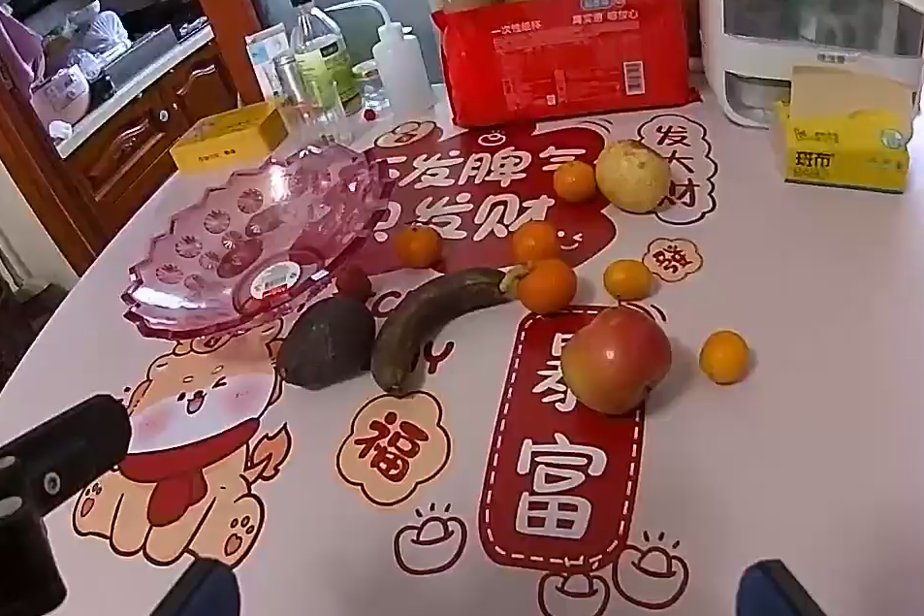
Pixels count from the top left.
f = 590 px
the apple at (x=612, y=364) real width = 6.7 centimeters.
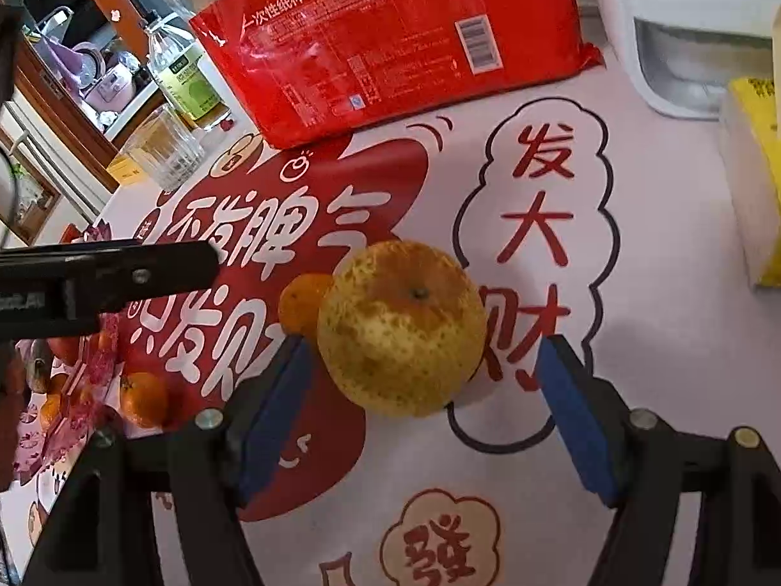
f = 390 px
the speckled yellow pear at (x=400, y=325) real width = 6.1 centimeters.
